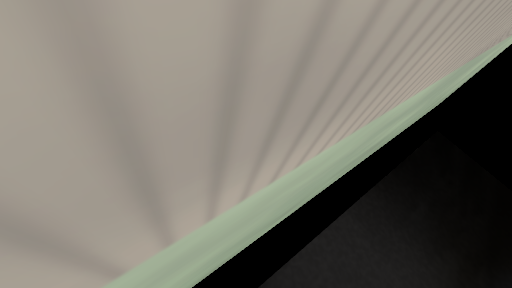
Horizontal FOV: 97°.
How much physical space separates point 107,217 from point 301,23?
243 mm

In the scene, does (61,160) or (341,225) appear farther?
(341,225)

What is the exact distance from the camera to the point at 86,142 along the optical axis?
13.8cm

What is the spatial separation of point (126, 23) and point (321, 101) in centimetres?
27.2

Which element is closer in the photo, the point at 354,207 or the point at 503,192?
the point at 354,207

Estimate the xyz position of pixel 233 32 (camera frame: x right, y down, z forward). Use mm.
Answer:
(-14, -69, 142)

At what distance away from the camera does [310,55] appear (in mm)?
216

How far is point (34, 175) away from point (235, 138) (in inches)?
6.39

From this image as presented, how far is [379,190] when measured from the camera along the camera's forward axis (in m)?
2.228

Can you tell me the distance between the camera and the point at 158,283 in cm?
65.4

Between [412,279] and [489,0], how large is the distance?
204.4 centimetres

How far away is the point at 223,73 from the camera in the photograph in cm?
16.4

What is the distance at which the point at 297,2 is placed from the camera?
155mm

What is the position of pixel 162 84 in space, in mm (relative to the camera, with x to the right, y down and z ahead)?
(-57, -36, 139)

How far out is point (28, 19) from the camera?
0.271 ft

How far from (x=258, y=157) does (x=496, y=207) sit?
335.7 centimetres

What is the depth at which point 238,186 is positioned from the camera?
15.77 inches

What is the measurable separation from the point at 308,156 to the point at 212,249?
0.485 meters

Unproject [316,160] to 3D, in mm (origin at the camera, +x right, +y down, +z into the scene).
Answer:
(181, 49, 684)

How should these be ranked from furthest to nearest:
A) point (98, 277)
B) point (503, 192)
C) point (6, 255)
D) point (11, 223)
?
point (503, 192) > point (98, 277) > point (6, 255) > point (11, 223)

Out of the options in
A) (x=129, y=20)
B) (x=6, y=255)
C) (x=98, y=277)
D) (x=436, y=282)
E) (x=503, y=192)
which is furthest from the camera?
(x=503, y=192)

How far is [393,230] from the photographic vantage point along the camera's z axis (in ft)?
6.593
